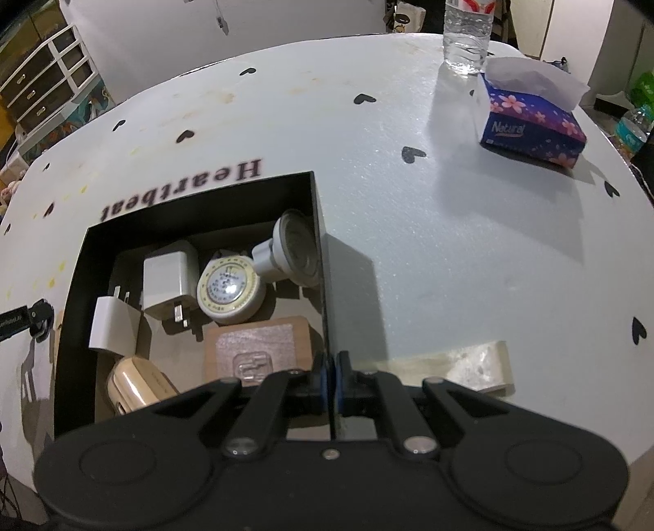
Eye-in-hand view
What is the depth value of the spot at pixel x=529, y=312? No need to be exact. 196 mm
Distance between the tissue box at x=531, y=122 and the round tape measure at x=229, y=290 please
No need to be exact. 313 mm
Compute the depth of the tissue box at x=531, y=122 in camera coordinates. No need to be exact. 219 mm
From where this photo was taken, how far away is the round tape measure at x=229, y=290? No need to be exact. 209 mm
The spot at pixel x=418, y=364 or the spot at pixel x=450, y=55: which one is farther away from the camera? The spot at pixel x=450, y=55
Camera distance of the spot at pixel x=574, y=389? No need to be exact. 166 mm
